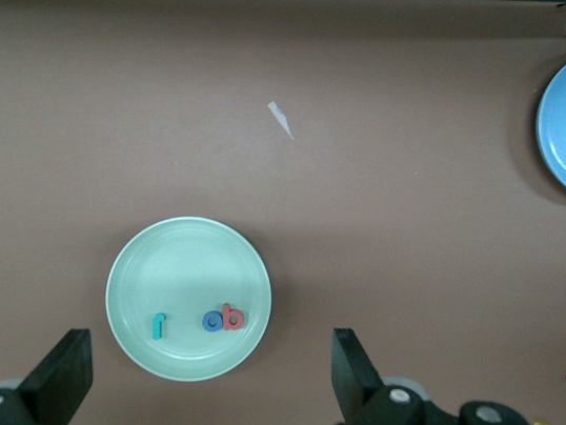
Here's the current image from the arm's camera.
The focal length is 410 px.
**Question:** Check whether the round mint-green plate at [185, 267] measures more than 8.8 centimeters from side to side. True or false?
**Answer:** True

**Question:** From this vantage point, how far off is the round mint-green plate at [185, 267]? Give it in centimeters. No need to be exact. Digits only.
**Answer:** 51

